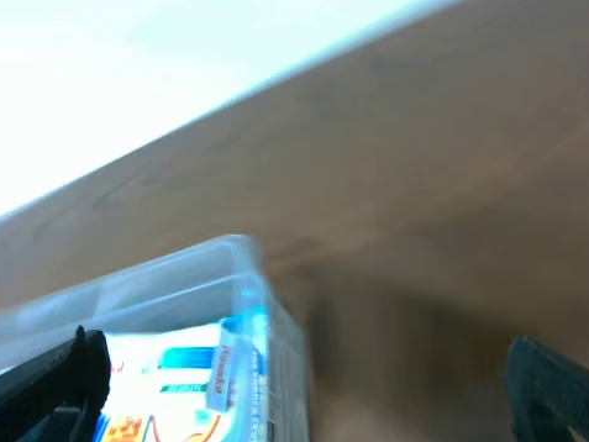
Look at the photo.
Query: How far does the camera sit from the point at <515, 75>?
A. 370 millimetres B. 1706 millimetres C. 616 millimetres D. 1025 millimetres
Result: A
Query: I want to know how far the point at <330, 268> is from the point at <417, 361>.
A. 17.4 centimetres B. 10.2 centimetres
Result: B
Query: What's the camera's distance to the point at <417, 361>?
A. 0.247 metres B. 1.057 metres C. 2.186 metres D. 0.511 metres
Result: A
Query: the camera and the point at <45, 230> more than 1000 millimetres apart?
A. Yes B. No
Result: B
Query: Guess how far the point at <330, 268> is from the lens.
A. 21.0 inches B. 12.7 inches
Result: B
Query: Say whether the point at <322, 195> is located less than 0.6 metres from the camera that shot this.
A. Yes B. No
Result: A
